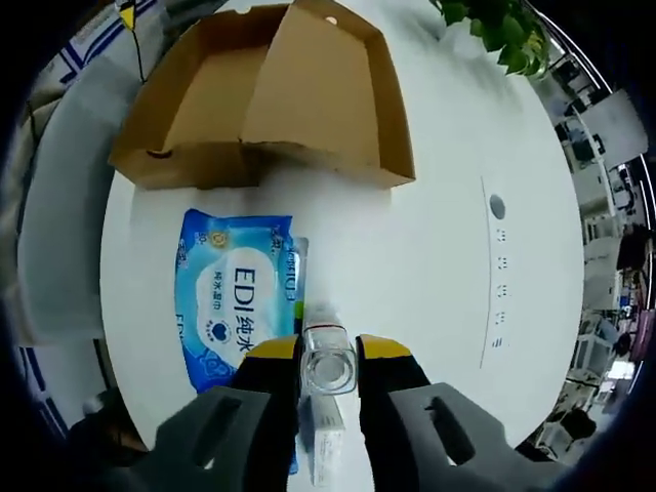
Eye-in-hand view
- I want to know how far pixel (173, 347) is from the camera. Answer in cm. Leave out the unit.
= 18.3
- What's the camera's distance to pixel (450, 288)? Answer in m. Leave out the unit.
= 0.230
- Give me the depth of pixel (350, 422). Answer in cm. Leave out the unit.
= 19.5
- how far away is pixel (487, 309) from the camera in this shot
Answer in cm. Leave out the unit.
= 23.4
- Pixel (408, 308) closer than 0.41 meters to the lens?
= Yep.
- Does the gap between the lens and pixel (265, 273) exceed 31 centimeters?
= Nope.
